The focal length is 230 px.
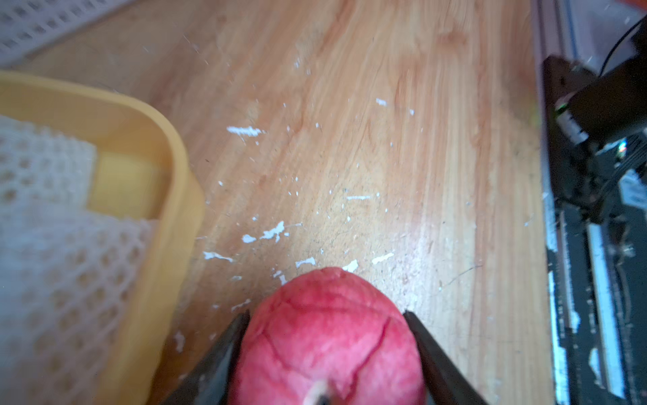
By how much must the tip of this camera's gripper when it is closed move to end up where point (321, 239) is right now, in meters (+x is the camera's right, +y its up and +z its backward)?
(-0.005, 0.018, -0.084)

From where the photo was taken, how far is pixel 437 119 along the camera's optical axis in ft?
0.78

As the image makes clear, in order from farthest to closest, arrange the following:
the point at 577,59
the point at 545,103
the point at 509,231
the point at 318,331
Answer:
the point at 577,59, the point at 545,103, the point at 509,231, the point at 318,331

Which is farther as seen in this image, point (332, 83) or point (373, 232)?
point (332, 83)

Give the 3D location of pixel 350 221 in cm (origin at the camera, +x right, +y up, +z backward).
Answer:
(1.9, -2.0, -18.8)

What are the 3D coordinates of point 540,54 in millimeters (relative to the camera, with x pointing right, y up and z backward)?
(282, 175, -300)

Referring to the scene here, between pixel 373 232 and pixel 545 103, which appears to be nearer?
pixel 373 232

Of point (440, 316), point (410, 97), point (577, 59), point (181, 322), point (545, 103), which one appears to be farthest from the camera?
point (577, 59)

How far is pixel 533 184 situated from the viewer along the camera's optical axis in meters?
0.23

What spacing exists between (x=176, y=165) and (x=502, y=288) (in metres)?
0.25

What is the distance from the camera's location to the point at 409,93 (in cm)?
24.3

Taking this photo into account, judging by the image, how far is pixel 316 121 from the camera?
21.5 cm

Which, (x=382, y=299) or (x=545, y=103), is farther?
(x=545, y=103)

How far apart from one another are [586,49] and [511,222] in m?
0.31

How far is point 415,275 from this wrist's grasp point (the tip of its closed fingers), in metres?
0.11

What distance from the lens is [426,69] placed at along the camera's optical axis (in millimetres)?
259

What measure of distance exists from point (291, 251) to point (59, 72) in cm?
24.4

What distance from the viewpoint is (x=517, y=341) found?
0.18 meters

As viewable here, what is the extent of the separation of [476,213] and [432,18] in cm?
24.3

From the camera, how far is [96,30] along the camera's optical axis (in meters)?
0.21

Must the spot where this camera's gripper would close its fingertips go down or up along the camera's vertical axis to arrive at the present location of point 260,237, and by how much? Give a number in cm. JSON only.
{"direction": "up", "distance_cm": 2.1}

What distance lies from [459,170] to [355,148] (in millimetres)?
103

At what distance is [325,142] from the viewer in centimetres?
20.8

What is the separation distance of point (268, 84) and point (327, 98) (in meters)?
0.06

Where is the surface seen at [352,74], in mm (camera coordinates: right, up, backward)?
(27, 120, -240)

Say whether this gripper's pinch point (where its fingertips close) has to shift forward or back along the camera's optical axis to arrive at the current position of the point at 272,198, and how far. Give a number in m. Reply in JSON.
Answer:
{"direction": "forward", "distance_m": 0.089}

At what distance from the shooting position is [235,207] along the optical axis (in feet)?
0.58
